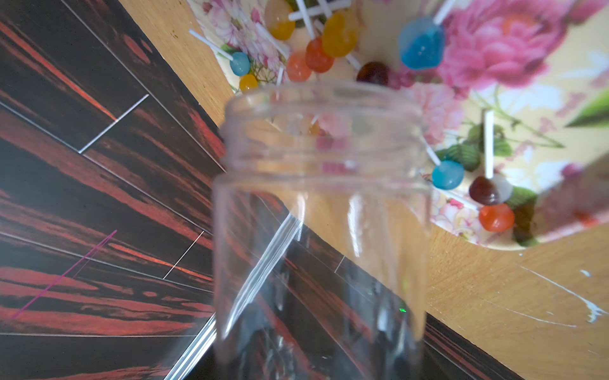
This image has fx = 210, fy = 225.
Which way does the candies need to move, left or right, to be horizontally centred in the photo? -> left
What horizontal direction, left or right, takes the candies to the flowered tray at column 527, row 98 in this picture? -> right
